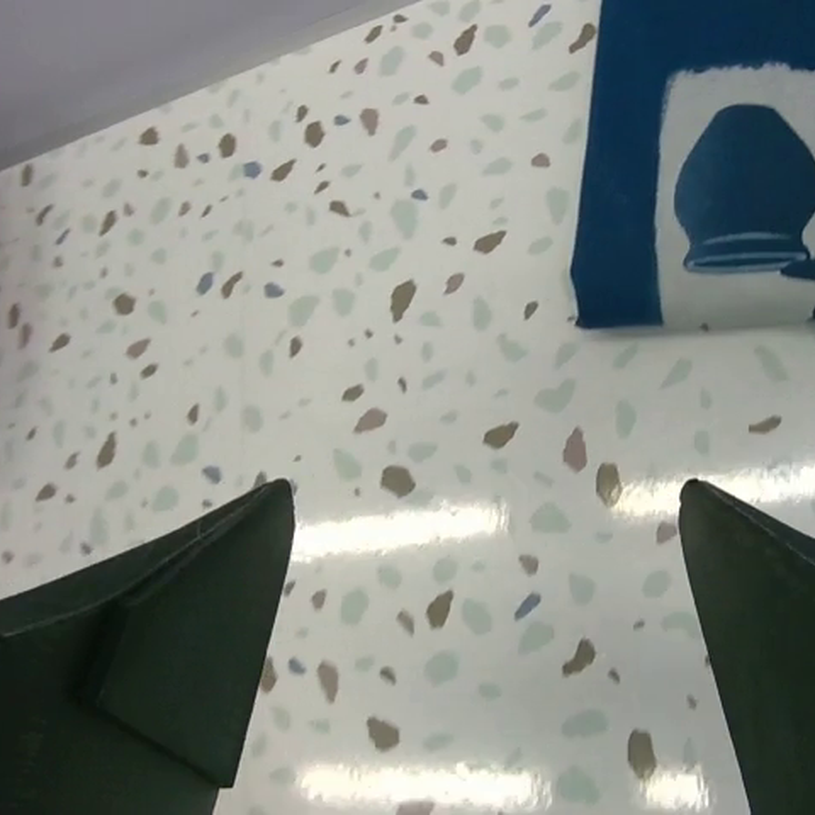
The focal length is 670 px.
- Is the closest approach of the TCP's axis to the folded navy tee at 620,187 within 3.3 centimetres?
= no
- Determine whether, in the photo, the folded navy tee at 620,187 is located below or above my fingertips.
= above
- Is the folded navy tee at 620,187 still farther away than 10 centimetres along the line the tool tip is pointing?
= yes
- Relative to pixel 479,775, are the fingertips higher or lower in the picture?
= higher
